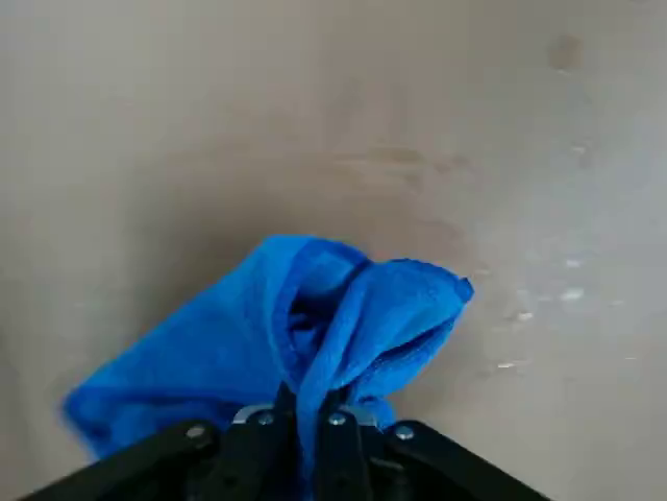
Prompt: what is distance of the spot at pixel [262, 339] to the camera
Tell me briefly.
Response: 0.144 meters.

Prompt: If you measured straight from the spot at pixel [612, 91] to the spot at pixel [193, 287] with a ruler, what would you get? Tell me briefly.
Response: Estimated: 0.241 meters.

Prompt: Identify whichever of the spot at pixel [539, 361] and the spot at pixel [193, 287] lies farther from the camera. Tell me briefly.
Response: The spot at pixel [539, 361] is the more distant one.

